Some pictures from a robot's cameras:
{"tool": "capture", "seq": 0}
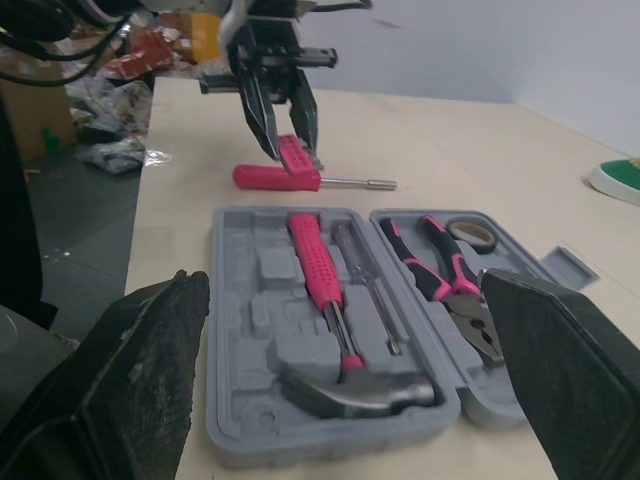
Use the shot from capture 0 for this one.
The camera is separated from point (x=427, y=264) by 29.5 centimeters.
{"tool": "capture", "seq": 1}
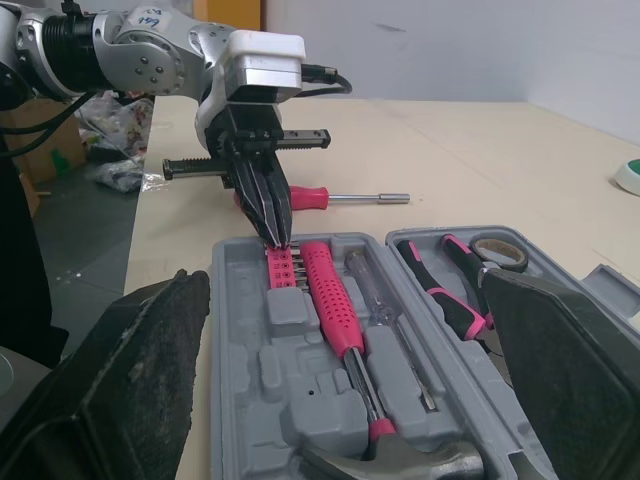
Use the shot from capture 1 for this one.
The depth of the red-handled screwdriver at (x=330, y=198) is 37.9 centimeters.
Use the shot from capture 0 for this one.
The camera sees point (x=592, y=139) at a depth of 73.6 centimeters.
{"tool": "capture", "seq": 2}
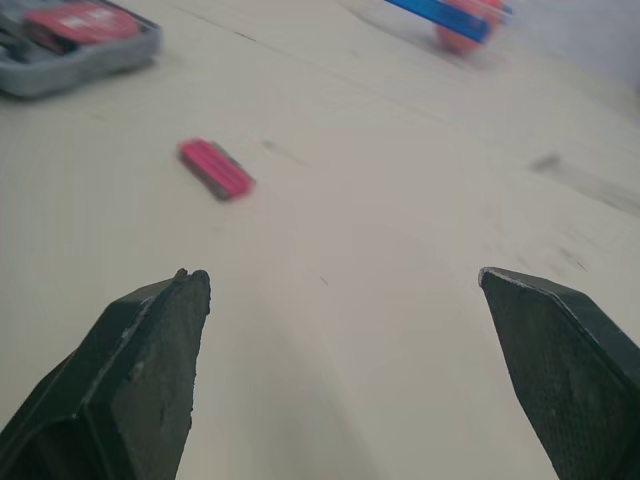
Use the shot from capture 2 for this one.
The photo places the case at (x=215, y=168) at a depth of 21.2 centimeters.
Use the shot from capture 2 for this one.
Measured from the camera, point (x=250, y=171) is 22.7 centimeters away.
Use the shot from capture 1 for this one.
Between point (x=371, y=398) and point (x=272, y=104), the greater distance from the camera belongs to point (x=272, y=104).
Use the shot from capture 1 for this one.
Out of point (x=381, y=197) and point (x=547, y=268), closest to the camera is point (x=547, y=268).
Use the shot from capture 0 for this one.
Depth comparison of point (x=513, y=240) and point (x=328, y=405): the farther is point (x=513, y=240).
